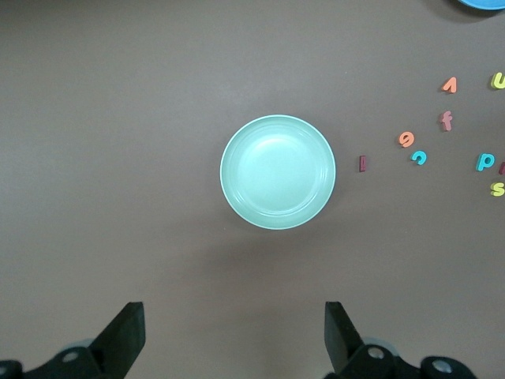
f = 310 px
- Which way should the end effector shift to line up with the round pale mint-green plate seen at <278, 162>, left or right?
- right
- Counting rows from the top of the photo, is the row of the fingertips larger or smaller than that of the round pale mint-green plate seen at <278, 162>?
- larger
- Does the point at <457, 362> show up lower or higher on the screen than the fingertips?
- lower
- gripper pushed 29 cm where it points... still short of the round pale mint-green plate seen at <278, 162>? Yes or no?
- yes
